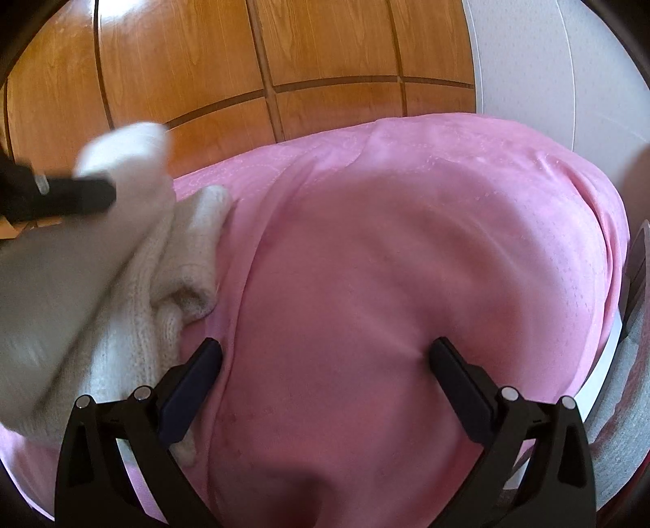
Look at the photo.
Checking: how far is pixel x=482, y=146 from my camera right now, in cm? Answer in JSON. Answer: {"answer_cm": 31.6}
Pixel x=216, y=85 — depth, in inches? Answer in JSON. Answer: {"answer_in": 16.4}
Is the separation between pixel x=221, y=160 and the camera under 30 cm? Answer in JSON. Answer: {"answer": false}
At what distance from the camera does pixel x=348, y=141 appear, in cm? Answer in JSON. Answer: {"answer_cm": 39.7}
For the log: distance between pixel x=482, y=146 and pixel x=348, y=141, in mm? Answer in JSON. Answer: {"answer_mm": 236}
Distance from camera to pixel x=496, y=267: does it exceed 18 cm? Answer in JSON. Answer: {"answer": false}
